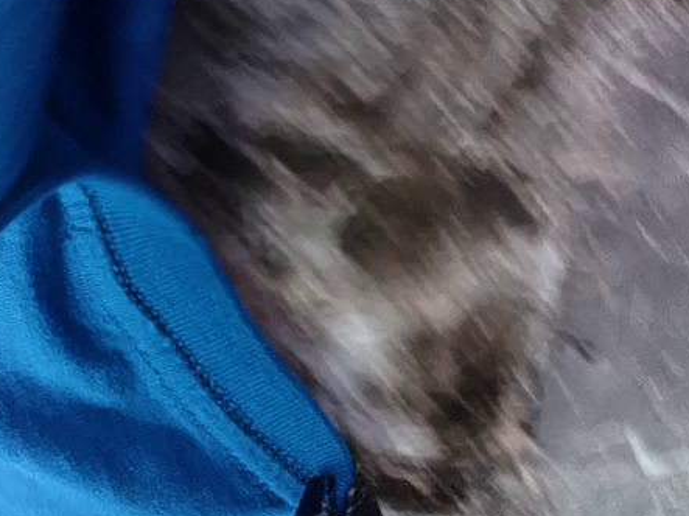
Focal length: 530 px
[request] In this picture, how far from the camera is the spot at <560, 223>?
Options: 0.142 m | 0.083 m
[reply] 0.083 m
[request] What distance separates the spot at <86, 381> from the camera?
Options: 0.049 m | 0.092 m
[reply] 0.092 m
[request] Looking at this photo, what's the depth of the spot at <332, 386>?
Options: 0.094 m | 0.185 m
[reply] 0.094 m
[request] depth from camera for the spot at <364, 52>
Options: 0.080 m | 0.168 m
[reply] 0.080 m
